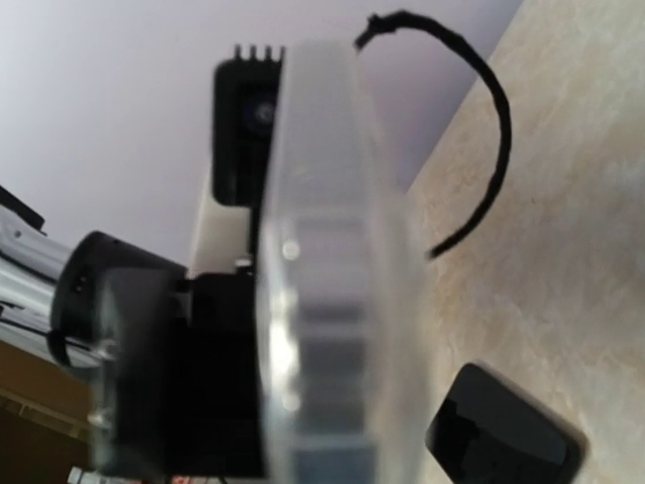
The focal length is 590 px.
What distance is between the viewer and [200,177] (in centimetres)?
73.2

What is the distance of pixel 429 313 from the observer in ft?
1.718

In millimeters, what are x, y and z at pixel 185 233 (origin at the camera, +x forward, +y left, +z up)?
(767, 180, 11)

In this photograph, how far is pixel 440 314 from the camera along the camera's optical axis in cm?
50.4

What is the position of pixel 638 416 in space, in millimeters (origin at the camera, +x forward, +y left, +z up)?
(264, -155, -86)

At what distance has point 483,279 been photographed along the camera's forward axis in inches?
18.21

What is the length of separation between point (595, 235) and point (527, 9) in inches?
13.76

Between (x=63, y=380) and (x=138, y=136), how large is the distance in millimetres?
1150

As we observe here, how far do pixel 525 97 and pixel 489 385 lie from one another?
282 millimetres

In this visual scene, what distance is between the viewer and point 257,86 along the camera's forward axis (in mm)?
194

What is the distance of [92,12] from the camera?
2.069 ft

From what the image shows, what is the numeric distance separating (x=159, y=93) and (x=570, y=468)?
1.943 feet

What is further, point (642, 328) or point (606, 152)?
point (606, 152)

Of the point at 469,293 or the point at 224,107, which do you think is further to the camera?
the point at 469,293

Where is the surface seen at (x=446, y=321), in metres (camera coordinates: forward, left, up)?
(0.489, -0.104, -0.067)

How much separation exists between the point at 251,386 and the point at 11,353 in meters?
1.622

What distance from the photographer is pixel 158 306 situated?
171mm

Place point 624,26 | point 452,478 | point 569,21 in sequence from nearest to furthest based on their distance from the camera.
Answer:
point 452,478
point 624,26
point 569,21

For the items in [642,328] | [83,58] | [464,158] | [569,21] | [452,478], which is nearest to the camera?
[642,328]

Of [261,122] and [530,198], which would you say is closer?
[261,122]

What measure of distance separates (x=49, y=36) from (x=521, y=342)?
0.609 m

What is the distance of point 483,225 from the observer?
1.638 feet

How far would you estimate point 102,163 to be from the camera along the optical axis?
2.357ft
